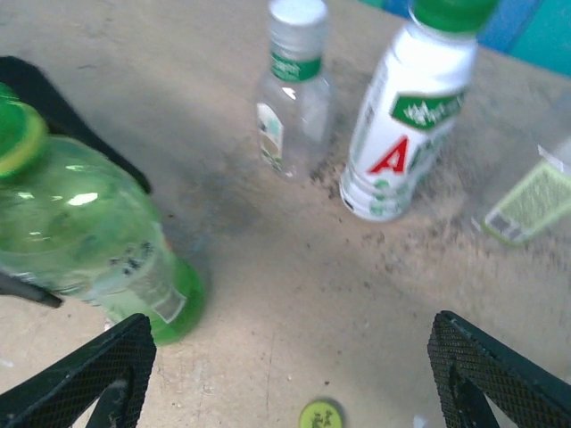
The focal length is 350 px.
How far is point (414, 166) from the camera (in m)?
0.26
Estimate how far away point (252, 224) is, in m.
0.33
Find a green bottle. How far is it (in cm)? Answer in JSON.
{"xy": [82, 235], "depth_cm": 13.3}
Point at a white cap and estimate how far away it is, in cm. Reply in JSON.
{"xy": [298, 26], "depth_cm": 22.5}
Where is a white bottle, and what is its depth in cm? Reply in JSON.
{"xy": [411, 106], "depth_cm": 21.6}
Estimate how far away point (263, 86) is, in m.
0.28
